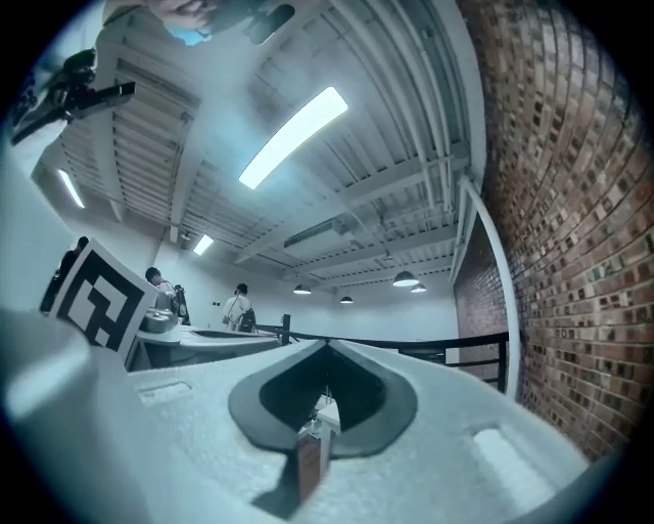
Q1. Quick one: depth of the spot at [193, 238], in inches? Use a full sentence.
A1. Looking through the camera, the spot at [193, 238] is about 131.7 inches away.

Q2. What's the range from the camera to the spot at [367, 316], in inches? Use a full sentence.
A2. In camera coordinates, the spot at [367, 316] has a depth of 227.8 inches.

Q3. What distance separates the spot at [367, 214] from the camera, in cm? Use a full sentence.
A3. In this image, the depth of the spot at [367, 214] is roughly 260.0 centimeters.

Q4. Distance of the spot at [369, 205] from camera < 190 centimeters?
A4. No

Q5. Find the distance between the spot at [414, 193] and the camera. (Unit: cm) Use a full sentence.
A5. The spot at [414, 193] has a depth from the camera of 207.6 centimeters.

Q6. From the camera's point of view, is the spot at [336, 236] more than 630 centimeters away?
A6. No

